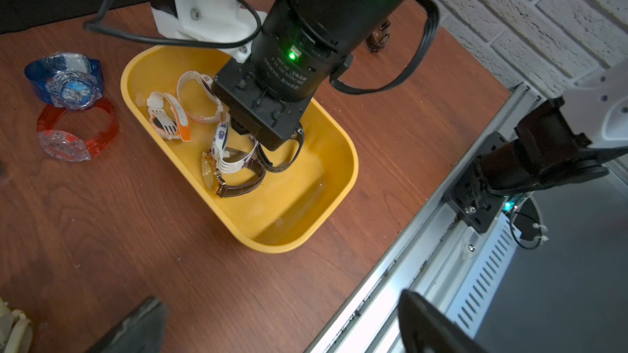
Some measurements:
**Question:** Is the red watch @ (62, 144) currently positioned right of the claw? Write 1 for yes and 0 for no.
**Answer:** 0

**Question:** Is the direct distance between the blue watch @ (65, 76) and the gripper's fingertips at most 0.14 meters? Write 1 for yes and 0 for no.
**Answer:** 0

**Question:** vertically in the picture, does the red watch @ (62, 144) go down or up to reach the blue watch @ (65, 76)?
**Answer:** up

